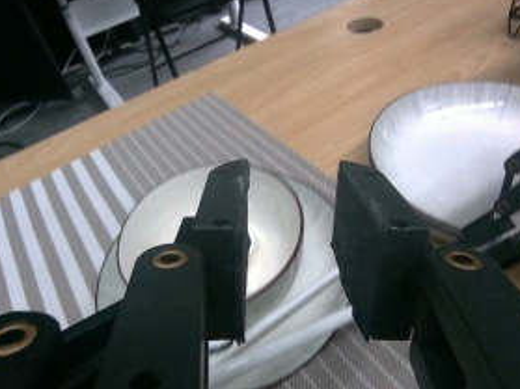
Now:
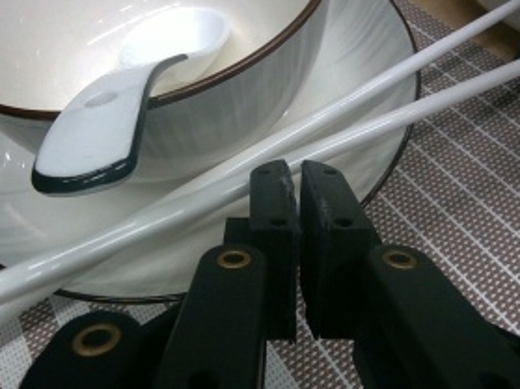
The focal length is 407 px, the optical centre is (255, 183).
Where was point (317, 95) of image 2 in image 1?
[306, 268]
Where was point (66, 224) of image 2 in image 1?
hidden
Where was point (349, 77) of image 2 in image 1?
[323, 258]
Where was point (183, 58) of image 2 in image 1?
hidden
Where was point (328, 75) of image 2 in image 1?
[312, 255]
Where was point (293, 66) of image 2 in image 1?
[288, 278]
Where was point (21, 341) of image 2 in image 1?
out of view
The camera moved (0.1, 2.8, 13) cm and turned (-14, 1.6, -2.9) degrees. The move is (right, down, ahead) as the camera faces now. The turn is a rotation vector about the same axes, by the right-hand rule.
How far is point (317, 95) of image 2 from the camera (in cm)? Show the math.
Same point in image 1: (306, 268)
Lens distortion: small
Corrected for the turn = (306, 268) rotated by (14, -1.6, 2.9) degrees = (292, 169)
Shift in y = 169 - 95 = 74 px
Pixels from centre = 169 - 183 = -14 px
Depth = (focal length * move down - pixels from centre * move ahead) / shift = (407 * 2.8 - (-14) * 13) / 74 = (1139.6 - (-182)) / 74 = 1321.6 / 74 = 17.9 cm
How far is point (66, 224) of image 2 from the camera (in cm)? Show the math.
Same point in image 1: hidden, so can't triangulate
Depth by eye ≈ 14.4 cm
